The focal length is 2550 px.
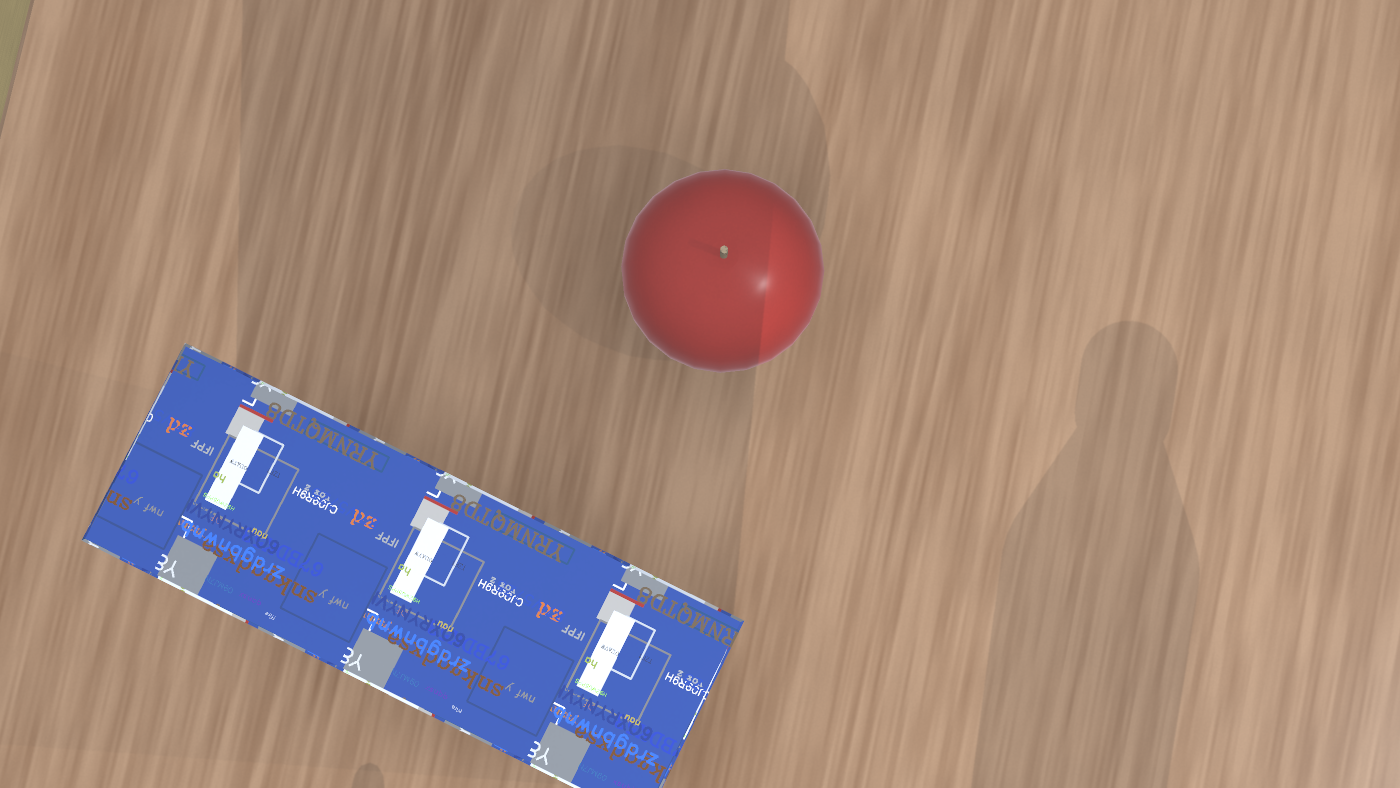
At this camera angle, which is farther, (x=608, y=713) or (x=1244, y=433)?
(x=1244, y=433)

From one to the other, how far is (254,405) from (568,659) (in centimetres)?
10.5

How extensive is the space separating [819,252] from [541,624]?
0.771 feet

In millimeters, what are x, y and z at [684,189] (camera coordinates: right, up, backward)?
(-5, 68, -842)

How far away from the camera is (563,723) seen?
655mm

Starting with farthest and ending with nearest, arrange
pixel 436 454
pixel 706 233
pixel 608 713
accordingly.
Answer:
1. pixel 436 454
2. pixel 706 233
3. pixel 608 713

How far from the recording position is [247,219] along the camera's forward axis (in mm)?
893

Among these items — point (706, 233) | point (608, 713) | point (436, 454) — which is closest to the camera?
point (608, 713)

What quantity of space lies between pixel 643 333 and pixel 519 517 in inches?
8.19

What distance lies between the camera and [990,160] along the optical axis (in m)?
0.90

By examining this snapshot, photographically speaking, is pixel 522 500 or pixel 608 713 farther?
pixel 522 500

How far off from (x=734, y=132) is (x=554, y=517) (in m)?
0.15

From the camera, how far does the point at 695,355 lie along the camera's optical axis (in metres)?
0.84

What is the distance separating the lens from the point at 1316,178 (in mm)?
896

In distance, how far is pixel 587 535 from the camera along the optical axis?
0.88 m

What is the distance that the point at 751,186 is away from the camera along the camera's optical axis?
84.2 centimetres

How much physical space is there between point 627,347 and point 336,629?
0.828ft

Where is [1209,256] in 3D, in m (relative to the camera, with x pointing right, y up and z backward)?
(0.178, 0.048, -0.892)

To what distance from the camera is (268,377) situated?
88.6cm

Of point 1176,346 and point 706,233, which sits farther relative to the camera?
point 1176,346

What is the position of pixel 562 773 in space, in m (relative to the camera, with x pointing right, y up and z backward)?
(-0.035, -0.097, -0.653)

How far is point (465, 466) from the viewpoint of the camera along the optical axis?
88.3 cm

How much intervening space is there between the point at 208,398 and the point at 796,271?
0.781 ft
